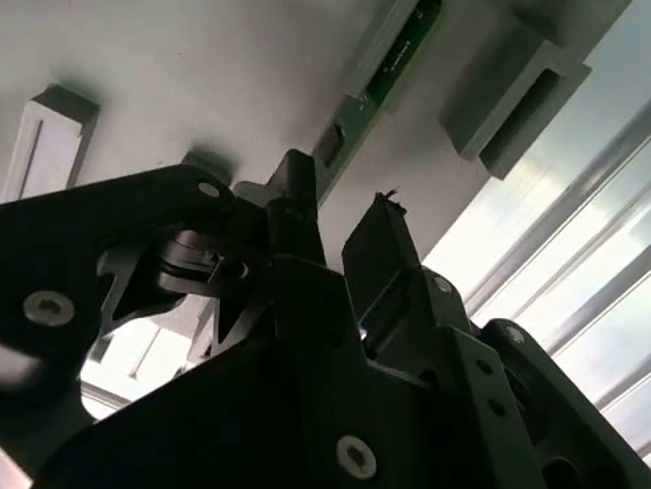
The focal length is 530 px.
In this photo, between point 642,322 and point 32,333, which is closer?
point 32,333

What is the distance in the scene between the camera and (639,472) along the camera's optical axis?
9.1cm

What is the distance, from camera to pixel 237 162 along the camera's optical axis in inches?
6.69

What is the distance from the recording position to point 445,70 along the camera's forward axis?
0.154 meters

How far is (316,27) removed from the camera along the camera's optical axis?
0.485ft

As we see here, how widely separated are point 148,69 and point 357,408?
0.126 meters

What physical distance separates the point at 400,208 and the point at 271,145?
0.047m

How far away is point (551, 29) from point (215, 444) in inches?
5.58

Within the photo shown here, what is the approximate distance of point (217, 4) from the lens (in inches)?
5.69

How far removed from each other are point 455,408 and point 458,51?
4.20 inches

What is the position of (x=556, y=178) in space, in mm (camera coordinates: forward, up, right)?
(179, 22, 78)

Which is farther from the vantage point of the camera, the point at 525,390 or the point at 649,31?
the point at 649,31

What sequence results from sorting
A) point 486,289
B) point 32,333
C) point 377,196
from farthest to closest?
1. point 486,289
2. point 377,196
3. point 32,333

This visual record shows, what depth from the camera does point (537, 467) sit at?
0.078m

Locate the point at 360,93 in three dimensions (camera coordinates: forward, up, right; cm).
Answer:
(14.0, 4.1, 0.9)

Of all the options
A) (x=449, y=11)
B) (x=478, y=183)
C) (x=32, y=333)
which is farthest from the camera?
(x=478, y=183)

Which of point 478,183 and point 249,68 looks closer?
point 249,68

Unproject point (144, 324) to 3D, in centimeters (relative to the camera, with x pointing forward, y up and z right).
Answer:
(21.9, -3.4, -7.7)

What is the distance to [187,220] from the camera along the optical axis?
9.9 cm

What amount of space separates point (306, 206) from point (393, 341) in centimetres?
3.6

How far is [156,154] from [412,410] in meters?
0.122

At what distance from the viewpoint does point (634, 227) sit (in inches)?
7.42

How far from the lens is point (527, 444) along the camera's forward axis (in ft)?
0.266
